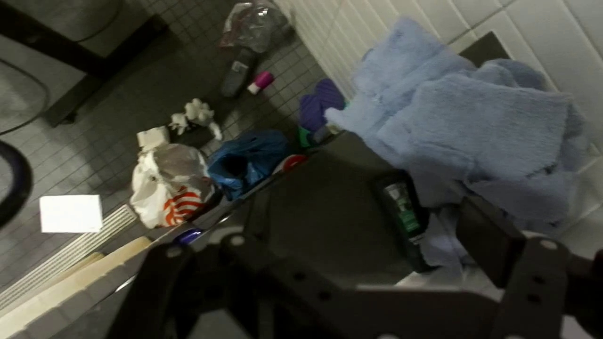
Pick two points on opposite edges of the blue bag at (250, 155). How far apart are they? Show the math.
Real span ~ 29.9 cm
Edge pixels: (215, 181), (282, 134)
Span in the image = sqrt((282 - 215)**2 + (181 - 134)**2) = 82 px
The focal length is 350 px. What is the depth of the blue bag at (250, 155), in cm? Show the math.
Distance = focal length * real span / span in the image = 350 * 29.9 / 82 = 127.6 cm
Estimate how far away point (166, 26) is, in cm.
137.2
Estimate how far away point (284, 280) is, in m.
0.088
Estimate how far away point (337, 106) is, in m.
1.411
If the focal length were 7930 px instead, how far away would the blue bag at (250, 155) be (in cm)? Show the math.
Distance = focal length * real span / span in the image = 7930 * 29.9 / 82 = 2891.5 cm
